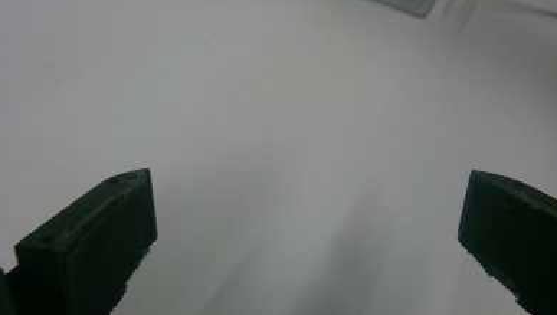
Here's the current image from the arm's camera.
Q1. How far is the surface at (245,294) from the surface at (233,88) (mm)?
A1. 132 mm

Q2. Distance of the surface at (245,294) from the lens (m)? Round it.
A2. 0.13 m

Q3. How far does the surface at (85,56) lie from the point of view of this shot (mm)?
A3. 215 mm

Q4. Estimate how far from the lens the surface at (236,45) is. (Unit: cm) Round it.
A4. 24 cm

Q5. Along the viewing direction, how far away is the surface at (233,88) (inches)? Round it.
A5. 8 in

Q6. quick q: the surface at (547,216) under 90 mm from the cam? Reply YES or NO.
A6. YES

